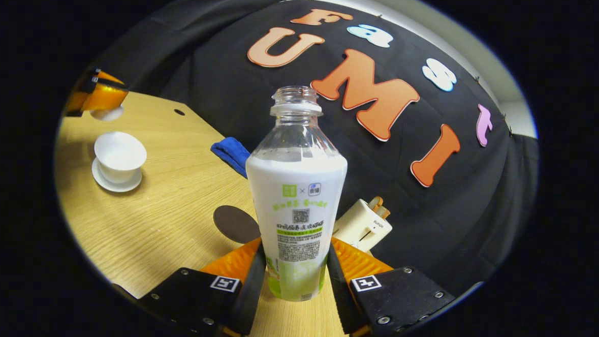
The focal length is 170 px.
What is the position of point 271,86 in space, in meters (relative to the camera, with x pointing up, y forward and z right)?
(0.357, 0.549, -0.107)

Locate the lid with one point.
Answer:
(106, 114)

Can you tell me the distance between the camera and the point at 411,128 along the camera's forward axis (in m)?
0.51

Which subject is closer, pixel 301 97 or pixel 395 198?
pixel 301 97

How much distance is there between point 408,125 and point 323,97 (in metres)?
0.35

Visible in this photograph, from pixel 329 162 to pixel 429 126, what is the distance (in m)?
0.69

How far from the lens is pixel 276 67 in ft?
1.76

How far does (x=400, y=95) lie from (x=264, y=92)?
53.5 cm

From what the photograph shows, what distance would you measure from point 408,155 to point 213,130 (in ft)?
2.62

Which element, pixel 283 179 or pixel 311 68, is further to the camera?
pixel 311 68

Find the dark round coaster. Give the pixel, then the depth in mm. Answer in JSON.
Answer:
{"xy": [234, 224], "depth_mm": 265}

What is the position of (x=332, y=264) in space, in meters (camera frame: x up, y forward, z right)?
(-0.078, 0.097, 0.024)

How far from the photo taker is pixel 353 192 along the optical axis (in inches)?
23.67

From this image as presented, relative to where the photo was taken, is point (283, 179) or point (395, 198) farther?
point (395, 198)

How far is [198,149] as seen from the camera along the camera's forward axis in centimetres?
41.6

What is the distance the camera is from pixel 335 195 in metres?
0.09

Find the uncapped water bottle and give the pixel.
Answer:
(297, 193)

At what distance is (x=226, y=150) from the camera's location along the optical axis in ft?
1.50

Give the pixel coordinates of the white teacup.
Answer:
[119, 155]

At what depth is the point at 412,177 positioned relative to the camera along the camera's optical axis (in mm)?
534

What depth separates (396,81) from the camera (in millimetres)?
487
